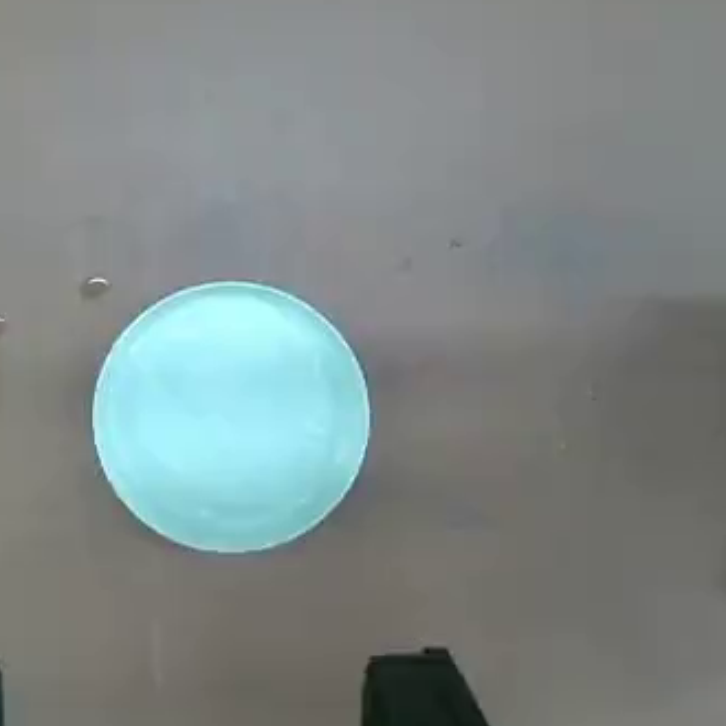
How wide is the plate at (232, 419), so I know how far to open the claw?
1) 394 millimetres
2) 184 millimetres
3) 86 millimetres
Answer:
2)
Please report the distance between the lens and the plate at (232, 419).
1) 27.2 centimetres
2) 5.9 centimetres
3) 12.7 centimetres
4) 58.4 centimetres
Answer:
4)
